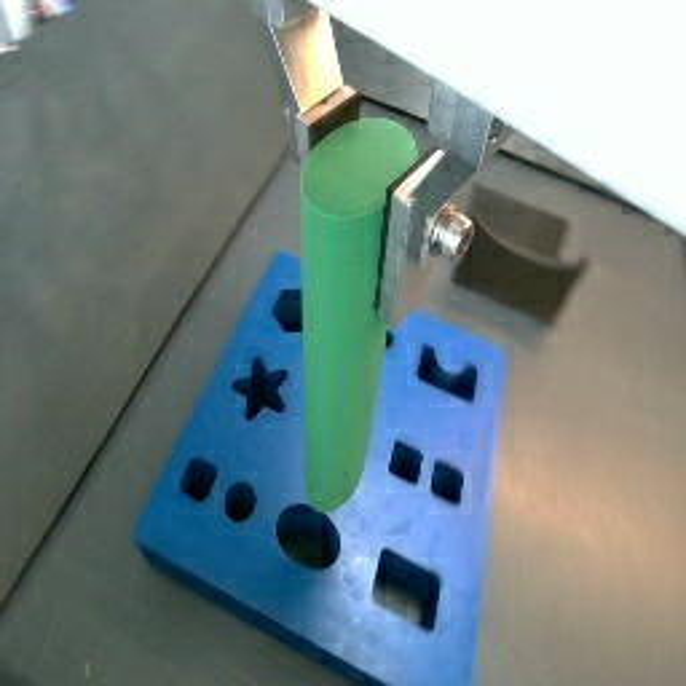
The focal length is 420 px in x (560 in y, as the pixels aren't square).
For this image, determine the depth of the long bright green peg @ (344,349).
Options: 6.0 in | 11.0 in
6.0 in

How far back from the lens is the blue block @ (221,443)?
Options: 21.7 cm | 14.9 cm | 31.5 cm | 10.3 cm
31.5 cm

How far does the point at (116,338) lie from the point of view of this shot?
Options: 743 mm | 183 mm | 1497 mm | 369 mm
369 mm

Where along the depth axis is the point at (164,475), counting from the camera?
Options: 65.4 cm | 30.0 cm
30.0 cm

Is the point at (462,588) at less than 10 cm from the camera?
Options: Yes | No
No

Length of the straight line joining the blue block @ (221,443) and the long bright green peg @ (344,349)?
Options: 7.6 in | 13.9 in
7.6 in

